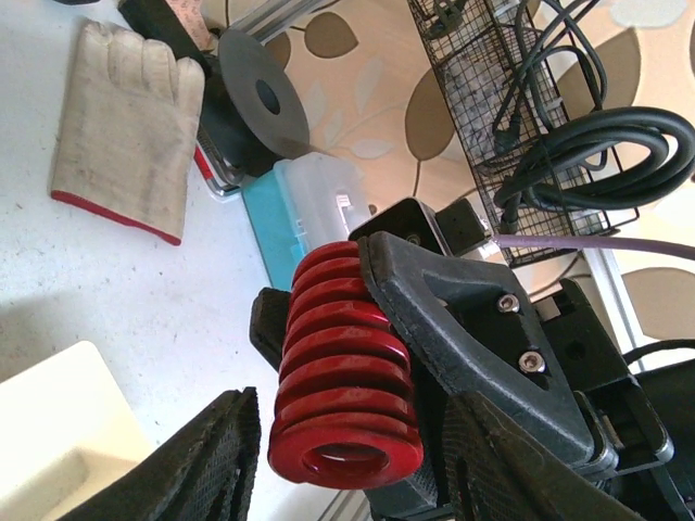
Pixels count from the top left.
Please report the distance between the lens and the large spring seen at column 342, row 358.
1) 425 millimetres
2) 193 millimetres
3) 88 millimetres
3)
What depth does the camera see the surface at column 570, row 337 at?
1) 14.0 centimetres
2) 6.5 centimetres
1)
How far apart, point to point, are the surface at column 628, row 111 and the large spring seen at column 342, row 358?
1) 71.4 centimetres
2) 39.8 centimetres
2)
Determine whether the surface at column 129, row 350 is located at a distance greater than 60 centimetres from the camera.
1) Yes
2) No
2)
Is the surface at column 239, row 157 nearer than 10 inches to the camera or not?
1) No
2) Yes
1)
